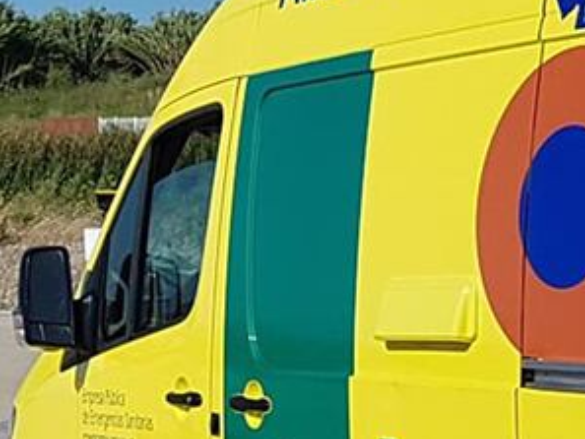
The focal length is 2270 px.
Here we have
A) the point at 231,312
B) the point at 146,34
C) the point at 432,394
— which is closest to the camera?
the point at 432,394

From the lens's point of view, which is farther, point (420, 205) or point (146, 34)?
point (146, 34)

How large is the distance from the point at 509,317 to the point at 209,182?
1.82 metres

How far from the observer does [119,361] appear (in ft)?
23.6

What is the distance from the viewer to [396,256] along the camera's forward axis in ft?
18.3

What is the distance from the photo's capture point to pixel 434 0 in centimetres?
564

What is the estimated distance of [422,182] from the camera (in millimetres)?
5519

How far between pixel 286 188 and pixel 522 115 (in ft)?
4.01

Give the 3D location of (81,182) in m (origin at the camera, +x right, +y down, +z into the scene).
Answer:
(-4.00, -0.70, 43.91)

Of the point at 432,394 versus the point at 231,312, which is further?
the point at 231,312

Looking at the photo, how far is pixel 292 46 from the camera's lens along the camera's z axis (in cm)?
636

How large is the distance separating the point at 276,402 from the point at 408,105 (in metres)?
0.95

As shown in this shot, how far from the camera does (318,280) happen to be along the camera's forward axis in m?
5.98

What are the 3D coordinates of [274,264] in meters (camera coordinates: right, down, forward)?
(-0.05, 0.12, 6.24)

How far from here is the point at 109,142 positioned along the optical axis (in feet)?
149

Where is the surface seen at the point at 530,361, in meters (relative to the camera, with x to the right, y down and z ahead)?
(0.53, 0.31, 5.04)

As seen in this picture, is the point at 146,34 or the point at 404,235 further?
the point at 146,34

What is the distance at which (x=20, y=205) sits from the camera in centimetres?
4337

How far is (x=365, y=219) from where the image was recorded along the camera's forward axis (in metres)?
5.76

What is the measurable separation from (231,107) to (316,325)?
38.0 inches

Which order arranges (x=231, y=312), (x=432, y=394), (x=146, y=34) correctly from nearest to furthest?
(x=432, y=394) → (x=231, y=312) → (x=146, y=34)

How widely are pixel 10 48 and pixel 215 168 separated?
6609 cm

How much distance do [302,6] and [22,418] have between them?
7.60 feet
